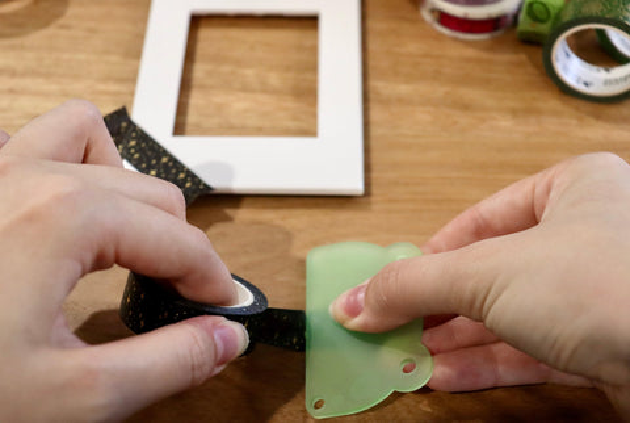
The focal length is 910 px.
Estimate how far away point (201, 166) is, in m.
0.36
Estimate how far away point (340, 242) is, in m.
0.34
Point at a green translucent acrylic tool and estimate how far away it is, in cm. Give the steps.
Location: (356, 352)
Edges: (347, 242), (362, 410)
Apparent size = sqrt((362 - 347)**2 + (410 - 242)**2) = 169 px
Physical size ~ 5.7 cm
Distance = focal length * physical size / apparent size = 910 * 5.7 / 169 = 30.7 cm
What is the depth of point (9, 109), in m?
0.38
